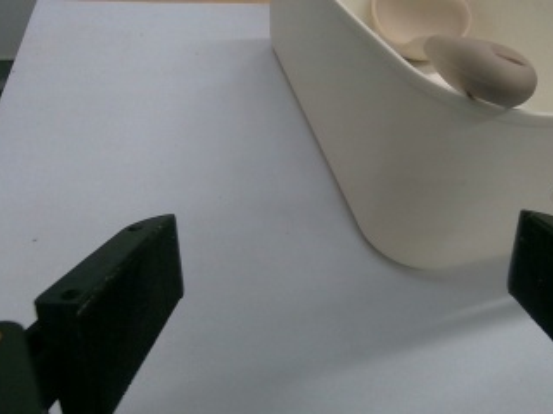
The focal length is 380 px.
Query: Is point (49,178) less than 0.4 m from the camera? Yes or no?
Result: Yes.
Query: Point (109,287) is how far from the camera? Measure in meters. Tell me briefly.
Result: 0.068 m, roughly.
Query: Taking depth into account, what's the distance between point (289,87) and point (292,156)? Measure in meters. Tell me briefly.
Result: Somewhere around 0.080 m.
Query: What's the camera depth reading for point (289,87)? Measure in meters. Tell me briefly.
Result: Roughly 0.281 m.
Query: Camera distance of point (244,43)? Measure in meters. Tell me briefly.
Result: Looks like 0.323 m.
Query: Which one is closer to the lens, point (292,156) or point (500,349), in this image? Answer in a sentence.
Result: Point (500,349) is closer to the camera.
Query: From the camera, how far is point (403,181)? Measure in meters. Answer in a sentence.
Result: I'd estimate 0.141 m.
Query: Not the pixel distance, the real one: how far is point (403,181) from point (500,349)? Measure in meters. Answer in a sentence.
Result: It comes to 0.085 m.
